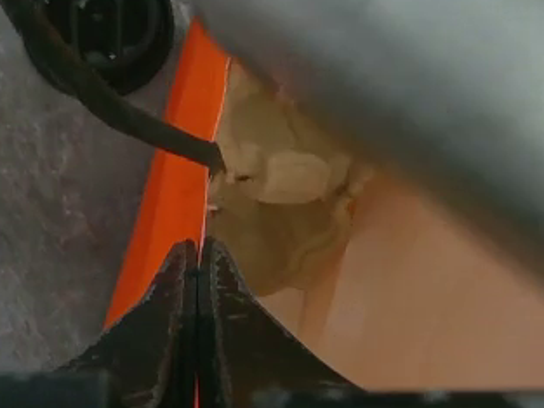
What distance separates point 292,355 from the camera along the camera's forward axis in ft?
0.29

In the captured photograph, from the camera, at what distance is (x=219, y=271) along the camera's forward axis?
0.407ft

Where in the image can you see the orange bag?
(176, 193)

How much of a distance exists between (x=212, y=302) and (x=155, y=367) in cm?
2.6

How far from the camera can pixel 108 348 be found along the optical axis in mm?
89

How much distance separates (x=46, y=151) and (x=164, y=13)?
10.7 centimetres

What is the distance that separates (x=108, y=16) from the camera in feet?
1.26

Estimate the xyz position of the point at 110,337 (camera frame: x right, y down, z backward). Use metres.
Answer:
(-0.022, 0.018, -0.093)

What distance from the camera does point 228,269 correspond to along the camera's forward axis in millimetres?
127

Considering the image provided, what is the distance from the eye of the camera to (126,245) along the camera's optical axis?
38.9 cm

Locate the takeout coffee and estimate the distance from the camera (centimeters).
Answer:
(101, 21), 38.3 centimeters

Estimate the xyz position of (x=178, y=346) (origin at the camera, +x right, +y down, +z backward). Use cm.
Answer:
(-1.3, 1.9, -9.4)

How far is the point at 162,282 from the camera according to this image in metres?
0.12

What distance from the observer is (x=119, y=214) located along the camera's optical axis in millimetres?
389
